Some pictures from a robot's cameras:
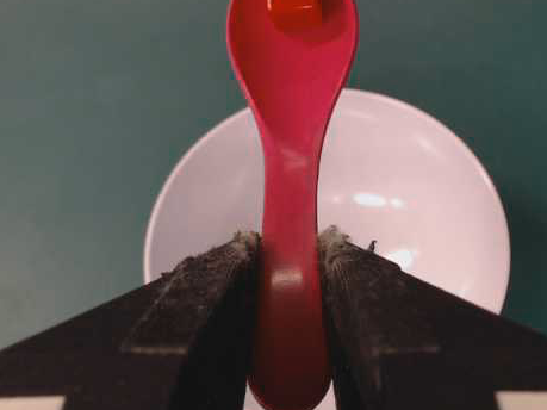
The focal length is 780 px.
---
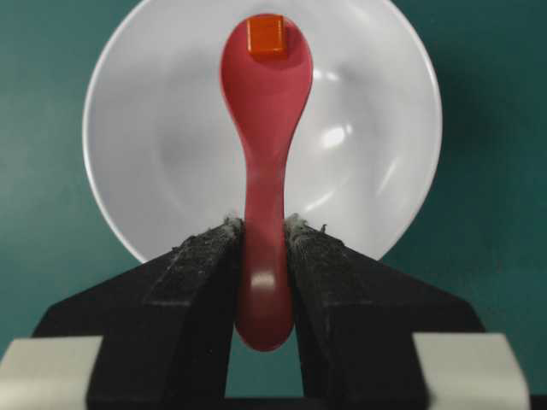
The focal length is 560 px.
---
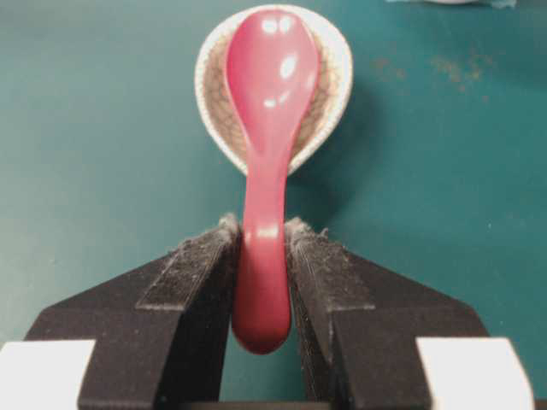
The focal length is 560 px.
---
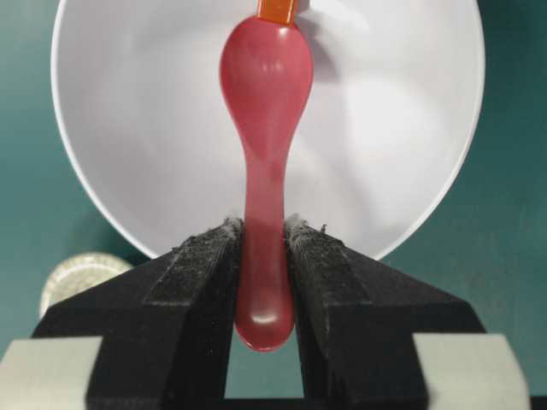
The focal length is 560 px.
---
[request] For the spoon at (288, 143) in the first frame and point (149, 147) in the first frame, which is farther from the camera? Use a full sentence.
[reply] When the spoon at (288, 143) in the first frame and point (149, 147) in the first frame are compared by camera distance, the farther is point (149, 147) in the first frame.
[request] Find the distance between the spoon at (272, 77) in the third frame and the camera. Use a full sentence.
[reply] The scene depth at the spoon at (272, 77) in the third frame is 20.9cm.
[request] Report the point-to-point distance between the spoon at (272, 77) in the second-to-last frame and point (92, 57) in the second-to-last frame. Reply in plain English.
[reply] Straight-line distance, the spoon at (272, 77) in the second-to-last frame to point (92, 57) in the second-to-last frame: 11.8cm.
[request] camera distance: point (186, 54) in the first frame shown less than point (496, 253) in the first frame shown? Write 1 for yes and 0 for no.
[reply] 0
